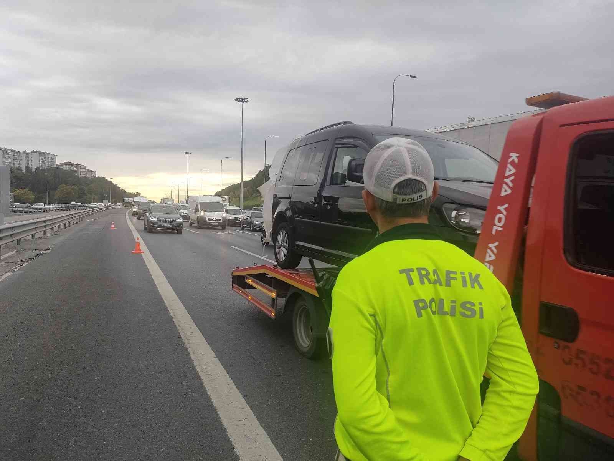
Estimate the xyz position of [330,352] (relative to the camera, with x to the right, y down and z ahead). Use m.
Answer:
(0.07, 0.37, 1.40)

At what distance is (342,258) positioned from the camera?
5.12m

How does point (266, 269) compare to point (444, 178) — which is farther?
point (266, 269)

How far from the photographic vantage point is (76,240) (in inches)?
723

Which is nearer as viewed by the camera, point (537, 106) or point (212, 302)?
point (537, 106)

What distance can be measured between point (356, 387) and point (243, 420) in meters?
2.56

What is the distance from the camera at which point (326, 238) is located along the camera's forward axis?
211 inches

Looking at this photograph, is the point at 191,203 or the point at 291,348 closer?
the point at 291,348

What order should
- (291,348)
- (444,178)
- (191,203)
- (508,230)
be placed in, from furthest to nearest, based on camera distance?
(191,203) > (291,348) > (444,178) > (508,230)

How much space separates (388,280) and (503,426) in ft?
1.95

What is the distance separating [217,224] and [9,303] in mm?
23384

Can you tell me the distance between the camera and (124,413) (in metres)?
3.62

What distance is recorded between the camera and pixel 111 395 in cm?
395

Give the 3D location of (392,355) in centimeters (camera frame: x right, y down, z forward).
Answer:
(24, 35, 130)

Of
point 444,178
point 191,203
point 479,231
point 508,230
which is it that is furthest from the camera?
point 191,203

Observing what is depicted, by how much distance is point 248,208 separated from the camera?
7194 centimetres

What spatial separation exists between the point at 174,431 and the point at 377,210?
2.68 metres

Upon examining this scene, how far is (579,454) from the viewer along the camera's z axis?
7.09 ft

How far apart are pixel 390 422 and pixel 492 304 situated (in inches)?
18.0

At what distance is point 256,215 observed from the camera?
29.9 metres

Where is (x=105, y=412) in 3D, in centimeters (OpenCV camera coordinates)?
(-157, 142, 363)

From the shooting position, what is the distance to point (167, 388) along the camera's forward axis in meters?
4.11

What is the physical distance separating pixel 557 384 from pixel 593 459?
335 mm
